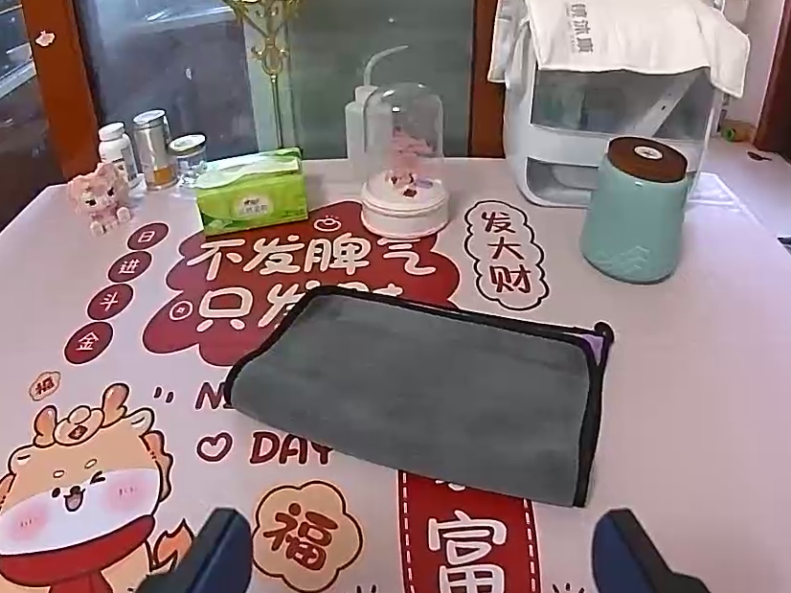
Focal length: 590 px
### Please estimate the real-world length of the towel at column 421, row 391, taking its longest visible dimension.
30.4 cm

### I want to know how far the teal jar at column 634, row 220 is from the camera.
56.1 cm

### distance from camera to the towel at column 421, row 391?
48.6 cm

